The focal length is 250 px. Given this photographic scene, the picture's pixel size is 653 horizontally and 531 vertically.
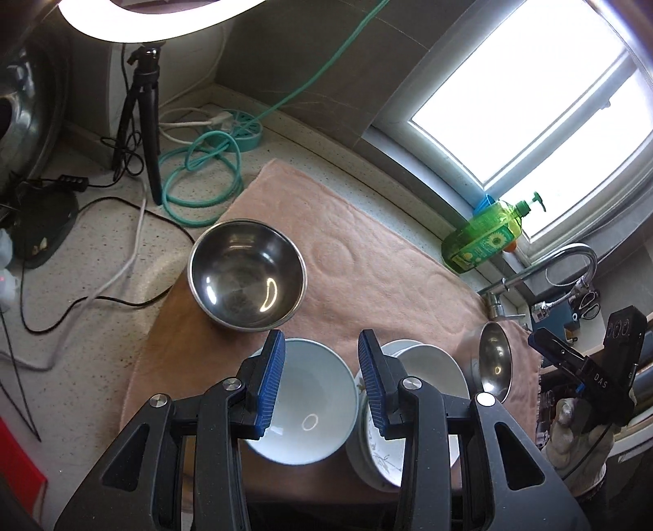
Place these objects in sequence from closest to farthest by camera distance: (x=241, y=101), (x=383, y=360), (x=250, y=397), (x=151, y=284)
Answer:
(x=250, y=397)
(x=383, y=360)
(x=151, y=284)
(x=241, y=101)

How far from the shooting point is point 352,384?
0.21 meters

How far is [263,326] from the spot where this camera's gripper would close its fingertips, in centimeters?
9.1

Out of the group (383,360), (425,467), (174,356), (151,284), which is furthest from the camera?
(151,284)

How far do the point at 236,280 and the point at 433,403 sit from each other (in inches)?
8.56

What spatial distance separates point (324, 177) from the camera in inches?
18.87

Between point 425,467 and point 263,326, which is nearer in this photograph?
point 425,467

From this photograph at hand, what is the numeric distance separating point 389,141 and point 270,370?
1.942 ft

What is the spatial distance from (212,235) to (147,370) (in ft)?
0.47

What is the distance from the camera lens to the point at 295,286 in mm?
244

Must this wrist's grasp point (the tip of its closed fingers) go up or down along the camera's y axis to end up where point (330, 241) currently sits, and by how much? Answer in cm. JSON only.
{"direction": "up", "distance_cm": 7.7}

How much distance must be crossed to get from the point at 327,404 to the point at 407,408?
0.544ft

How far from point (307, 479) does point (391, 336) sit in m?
0.21

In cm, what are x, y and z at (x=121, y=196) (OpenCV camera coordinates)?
(-28.6, -10.6, 26.0)

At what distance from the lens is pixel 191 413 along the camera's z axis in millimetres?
66

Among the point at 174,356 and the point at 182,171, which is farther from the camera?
the point at 182,171

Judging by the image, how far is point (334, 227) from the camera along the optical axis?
372mm

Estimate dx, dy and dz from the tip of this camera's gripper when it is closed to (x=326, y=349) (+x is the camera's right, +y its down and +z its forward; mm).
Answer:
(4, 33, 83)

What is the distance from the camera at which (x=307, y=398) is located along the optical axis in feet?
0.72

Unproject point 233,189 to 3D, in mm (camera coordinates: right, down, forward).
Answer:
(-132, -122, 344)

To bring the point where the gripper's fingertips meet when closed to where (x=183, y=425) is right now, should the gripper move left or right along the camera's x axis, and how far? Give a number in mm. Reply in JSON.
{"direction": "left", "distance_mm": 45}

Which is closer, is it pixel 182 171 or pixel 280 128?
pixel 182 171

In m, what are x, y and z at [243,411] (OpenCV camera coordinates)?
(-0.025, 0.045, 0.069)

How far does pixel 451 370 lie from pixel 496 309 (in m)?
0.29

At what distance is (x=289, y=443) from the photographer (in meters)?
0.18

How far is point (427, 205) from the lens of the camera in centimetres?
54.3

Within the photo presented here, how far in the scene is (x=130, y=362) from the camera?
194 millimetres
